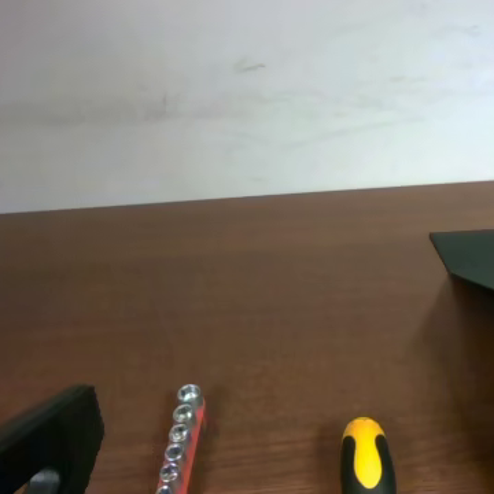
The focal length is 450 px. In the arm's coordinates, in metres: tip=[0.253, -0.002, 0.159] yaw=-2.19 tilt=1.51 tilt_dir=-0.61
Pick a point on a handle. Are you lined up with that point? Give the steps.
Handle: at (365, 460)
Where the gripper would land if lowered straight down: below the picture
Offset right in the picture: about 0.022 m
Offset up in the picture: about 0.082 m
Picture right, in the arm's axes = (cos(yaw), sin(yaw)) = (cos(-2.19), sin(-2.19)) = (-0.580, -0.814)
Picture up, in the arm's axes = (-sin(yaw), cos(yaw)) = (0.814, -0.580)
Move = offset right * picture right + offset up * picture up = 0.022 * (-0.580, -0.814) + 0.082 * (0.814, -0.580) = (0.054, -0.065) m
Goal = tip + move = (0.253, -0.002) + (0.054, -0.065) = (0.307, -0.067) m
Length of the move = sqrt(0.054^2 + (-0.065)^2) = 0.085 m
Lined up (within 0.02 m)? 0.085 >= 0.02, so no
